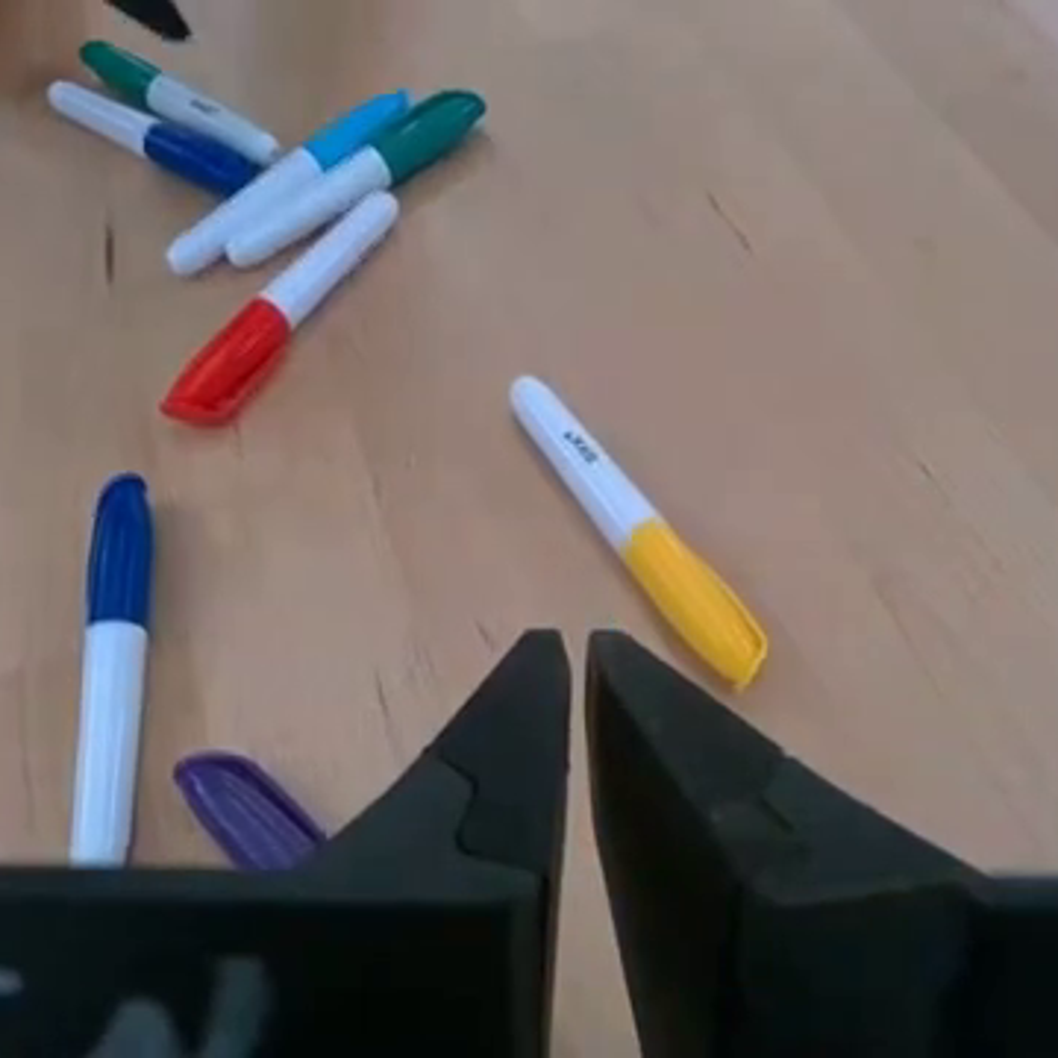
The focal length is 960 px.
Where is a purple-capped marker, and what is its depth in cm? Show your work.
Position in the image: (265, 833)
Opposite edges: (215, 839), (275, 779)
Apparent size = sqrt((275 - 215)^2 + (839 - 779)^2) = 85 px
Real size ≈ 1.5 cm
Depth = focal length * real size / apparent size = 960 * 1.5 / 85 = 16.9 cm
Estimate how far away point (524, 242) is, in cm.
26.2
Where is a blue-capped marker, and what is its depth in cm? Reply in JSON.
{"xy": [192, 251], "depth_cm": 26.0}
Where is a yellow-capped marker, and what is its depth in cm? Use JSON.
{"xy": [689, 592], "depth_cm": 19.3}
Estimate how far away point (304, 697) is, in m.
0.198
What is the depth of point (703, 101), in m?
0.289
